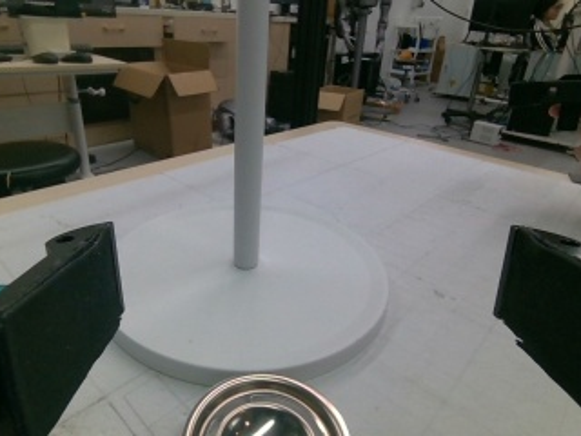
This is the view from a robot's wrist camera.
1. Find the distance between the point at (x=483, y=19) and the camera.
370.6 centimeters
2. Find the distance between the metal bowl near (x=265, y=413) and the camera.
18.6 centimeters
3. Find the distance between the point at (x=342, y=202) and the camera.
43.9 centimeters
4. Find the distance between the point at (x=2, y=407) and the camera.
5.4 centimeters
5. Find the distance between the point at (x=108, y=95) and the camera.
250.0 centimeters
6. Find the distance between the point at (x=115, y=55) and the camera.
249.2 centimeters
